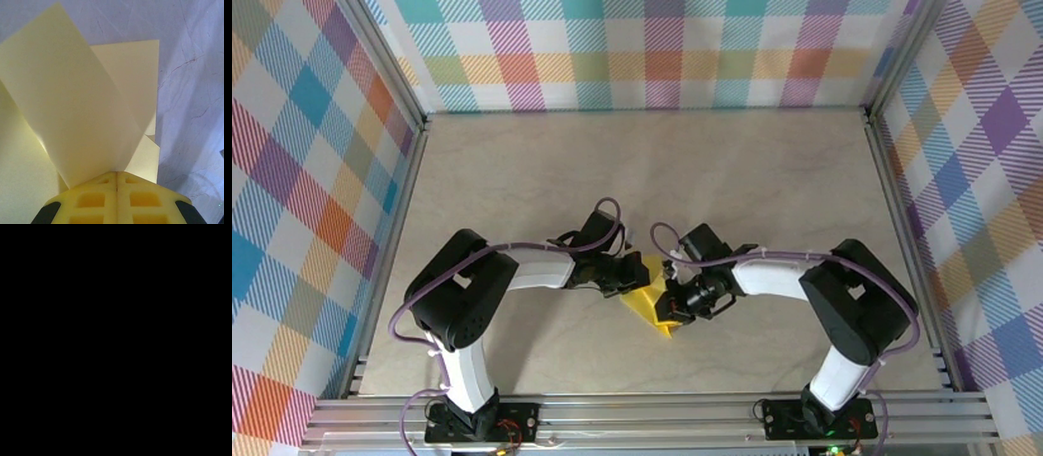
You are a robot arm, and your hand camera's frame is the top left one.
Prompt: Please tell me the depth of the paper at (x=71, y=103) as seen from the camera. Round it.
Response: Close to 6 centimeters.

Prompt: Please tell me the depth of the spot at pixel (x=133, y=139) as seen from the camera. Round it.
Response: Close to 9 centimeters.

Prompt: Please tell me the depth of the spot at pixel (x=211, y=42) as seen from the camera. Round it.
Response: Close to 13 centimeters.

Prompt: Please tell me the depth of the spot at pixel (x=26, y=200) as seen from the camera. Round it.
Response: Close to 6 centimeters.

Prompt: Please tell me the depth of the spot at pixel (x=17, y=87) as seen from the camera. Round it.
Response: Close to 5 centimeters.

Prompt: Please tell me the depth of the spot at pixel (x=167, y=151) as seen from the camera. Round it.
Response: Close to 12 centimeters.

